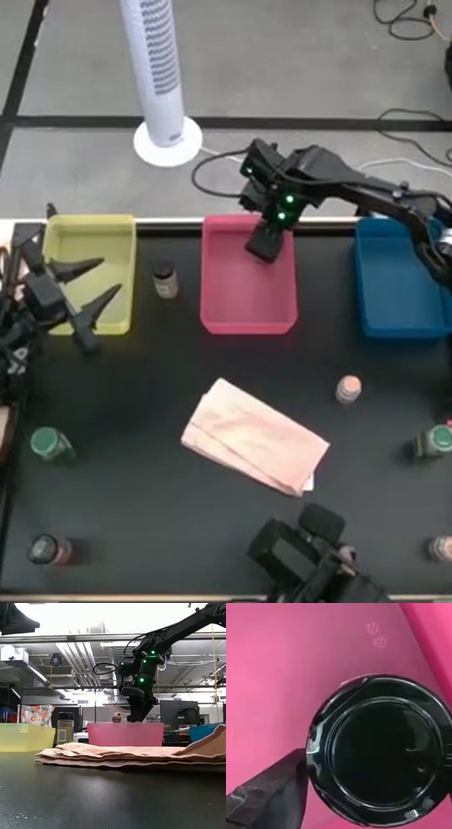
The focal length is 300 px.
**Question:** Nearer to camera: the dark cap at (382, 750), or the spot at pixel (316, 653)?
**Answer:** The dark cap at (382, 750).

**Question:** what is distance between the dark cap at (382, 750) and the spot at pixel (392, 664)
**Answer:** 10.9 cm.

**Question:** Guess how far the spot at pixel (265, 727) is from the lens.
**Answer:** 19.5 cm.

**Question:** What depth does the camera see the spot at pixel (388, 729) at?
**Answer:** 8.7 cm.

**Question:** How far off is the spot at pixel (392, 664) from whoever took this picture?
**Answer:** 18.7 cm.

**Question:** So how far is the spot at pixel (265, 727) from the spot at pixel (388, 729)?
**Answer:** 12.3 cm.

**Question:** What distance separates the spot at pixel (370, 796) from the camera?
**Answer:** 9.0 cm.

